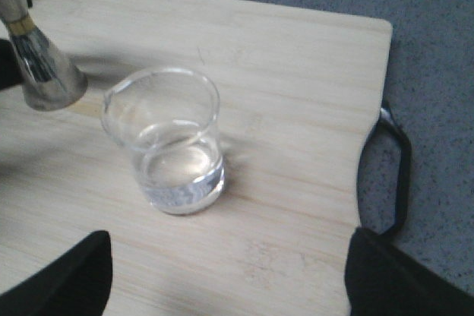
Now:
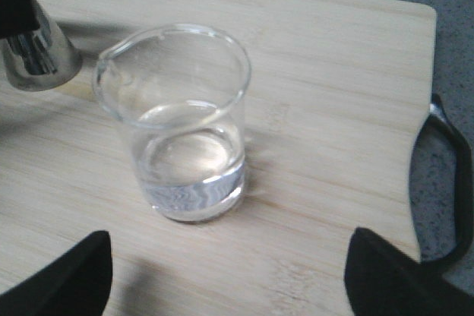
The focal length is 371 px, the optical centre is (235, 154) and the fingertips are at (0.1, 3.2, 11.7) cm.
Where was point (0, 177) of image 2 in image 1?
[27, 184]
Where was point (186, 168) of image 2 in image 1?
[176, 172]
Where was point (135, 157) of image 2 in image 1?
[135, 166]
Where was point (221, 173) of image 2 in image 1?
[204, 175]
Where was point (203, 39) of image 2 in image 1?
[184, 76]
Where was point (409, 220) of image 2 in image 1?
[354, 206]
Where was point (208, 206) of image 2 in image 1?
[194, 201]
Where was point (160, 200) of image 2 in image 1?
[156, 199]
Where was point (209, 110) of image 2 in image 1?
[192, 127]
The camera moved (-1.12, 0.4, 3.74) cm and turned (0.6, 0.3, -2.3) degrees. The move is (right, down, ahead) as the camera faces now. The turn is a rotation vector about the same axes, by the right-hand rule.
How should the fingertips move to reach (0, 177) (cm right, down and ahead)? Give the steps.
Same point in image 1: (27, 184)
Lens distortion: small
With the camera's turn undone = (27, 184) rotated by (-0.6, -0.3, 2.3) degrees = (23, 180)
Parallax in x = 23 − 0 = 23 px
Pixels from centre = 23 − 235 = -212 px
Depth = (focal length × move right − pixels from centre × move ahead) / parallax = (371 × (-1.12) − (-212) × 3.74) / 23 = (-415.52 − (-792.88)) / 23 = 377.36 / 23 = 16.4 cm
Right of the camera = (x − centre x) × depth / focal length = (0 − 235) × 16.4 / 371 = -10.4 cm
Down from the camera = (y − centre y) × depth / focal length = (177 − 154) × 16.4 / 371 = 1.0 cm
From the fingertips = (right, down, depth) − fingertips = (-10.4, 1.0, 16.4) − (0.1, 3.2, 11.7) = (-10.5, -2.2, 4.7) cm
Between the fingers? no
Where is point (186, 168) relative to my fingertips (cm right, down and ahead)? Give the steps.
Same point in image 1: (176, 172)
Lens distortion: small
With the camera's turn undone = (176, 172) rotated by (-0.6, -0.3, 2.3) degrees = (173, 173)
Parallax in x = 173 − 186 = -13 px
Pixels from centre = 173 − 235 = -62 px
Depth = (focal length × move right − pixels from centre × move ahead) / parallax = (371 × (-1.12) − (-62) × 3.74) / (-13) = (-415.52 − (-231.88)) / (-13) = -183.64 / (-13) = 14.1 cm
Right of the camera = (x − centre x) × depth / focal length = (186 − 235) × 14.1 / 371 = -1.9 cm
Down from the camera = (y − centre y) × depth / focal length = (168 − 154) × 14.1 / 371 = 0.5 cm
From the fingertips = (right, down, depth) − fingertips = (-1.9, 0.5, 14.1) − (0.1, 3.2, 11.7) = (-2.0, -2.7, 2.4) cm
Between the fingers? no
